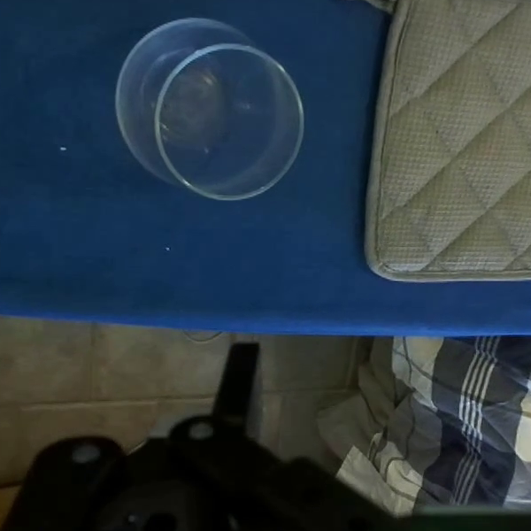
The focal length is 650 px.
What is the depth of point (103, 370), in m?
1.445
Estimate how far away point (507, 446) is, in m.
1.002
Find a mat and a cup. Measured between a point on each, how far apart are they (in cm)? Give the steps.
Mat: pixel (508, 141), depth ≈ 46.8 cm
Cup: pixel (227, 124), depth ≈ 39.7 cm
Gap across the image ≈ 19.3 cm
Depth gap = 46.8 - 39.7 = 7.1 cm
Distance = √(gap across the image² + depth gap²) = √(19.3² + 7.1²) = 20.6 cm
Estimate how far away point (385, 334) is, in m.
0.515
